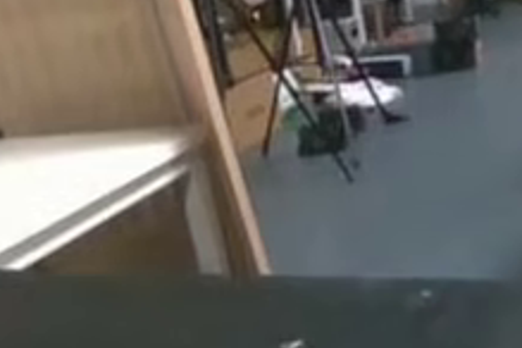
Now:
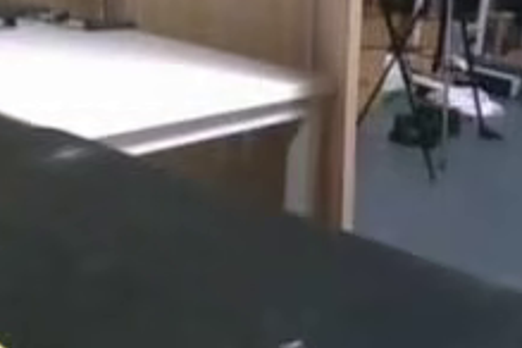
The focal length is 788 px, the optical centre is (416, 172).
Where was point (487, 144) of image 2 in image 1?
[394, 129]
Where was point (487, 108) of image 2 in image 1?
[385, 94]
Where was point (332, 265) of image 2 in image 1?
[221, 313]
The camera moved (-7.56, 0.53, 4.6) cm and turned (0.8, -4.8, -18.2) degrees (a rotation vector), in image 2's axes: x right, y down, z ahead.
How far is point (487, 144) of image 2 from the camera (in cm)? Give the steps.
Match in image 1: (394, 129)
Lens distortion: small
Corrected for the turn = (394, 129) rotated by (-0.8, 4.8, 18.2) degrees = (472, 145)
Disparity in x = 472 − 487 = -15 px
Pixels from centre = 472 − 416 = 56 px
Depth = (focal length × move right − pixels from centre × move ahead) / disparity = (788 × (-7.56) − 56 × 4.6) / (-15) = (-5957.28 − 257.6) / (-15) = -6214.88 / (-15) = 414.3 cm
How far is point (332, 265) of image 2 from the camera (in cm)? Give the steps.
Match in image 1: (221, 313)
Lens distortion: small
Corrected for the turn = (221, 313) rotated by (-0.8, 4.8, 18.2) degrees = (253, 265)
Disparity in x = 253 − 332 = -79 px
Pixels from centre = 253 − 416 = -163 px
Depth = (focal length × move right − pixels from centre × move ahead) / disparity = (788 × (-7.56) − (-163) × 4.6) / (-79) = (-5957.28 − (-749.8)) / (-79) = -5207.48 / (-79) = 65.9 cm
